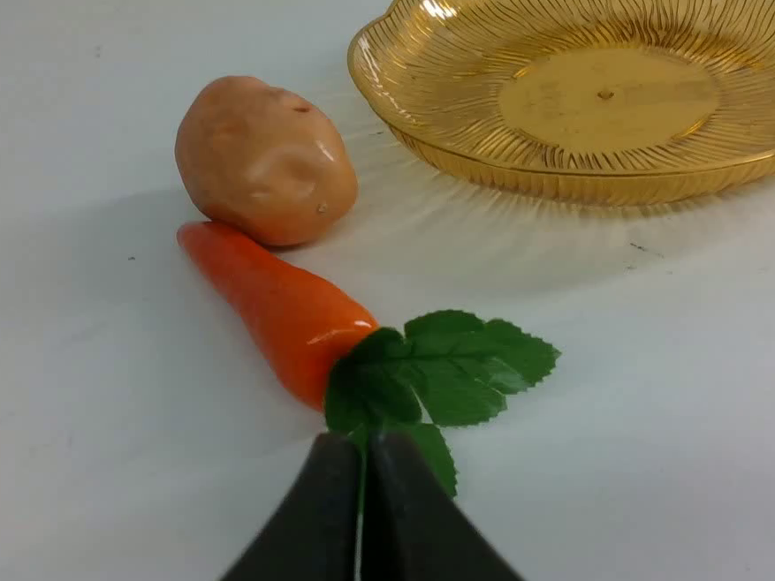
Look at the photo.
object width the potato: 8.2 centimetres
